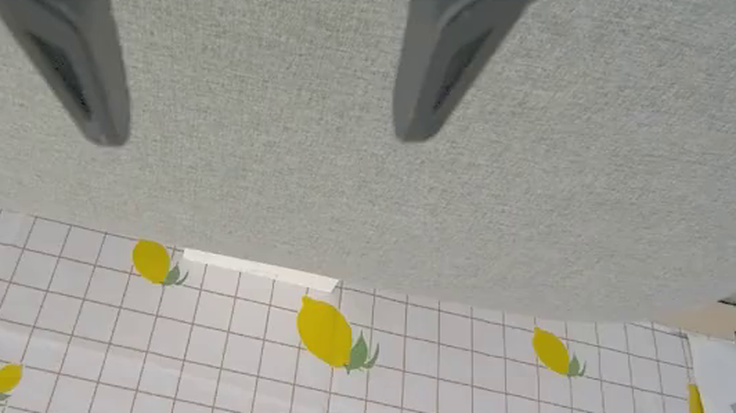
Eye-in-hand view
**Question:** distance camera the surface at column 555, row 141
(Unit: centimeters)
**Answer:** It's roughly 28.9 centimetres from the lens.

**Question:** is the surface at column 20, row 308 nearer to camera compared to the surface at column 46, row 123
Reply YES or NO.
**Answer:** NO.

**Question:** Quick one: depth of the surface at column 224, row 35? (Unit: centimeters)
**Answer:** Estimated at 24.3 centimetres.

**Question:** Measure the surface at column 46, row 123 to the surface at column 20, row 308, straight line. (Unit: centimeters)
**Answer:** I get 63.4 centimetres.

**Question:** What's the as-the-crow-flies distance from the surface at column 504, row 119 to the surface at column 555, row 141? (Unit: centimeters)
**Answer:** 2.7 centimetres or so.

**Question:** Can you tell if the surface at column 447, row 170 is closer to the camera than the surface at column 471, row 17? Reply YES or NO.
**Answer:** NO.

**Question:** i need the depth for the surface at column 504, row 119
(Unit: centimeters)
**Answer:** Roughly 27.7 centimetres from the viewpoint.

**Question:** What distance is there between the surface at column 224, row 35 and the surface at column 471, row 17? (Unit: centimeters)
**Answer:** approx 17.7 centimetres

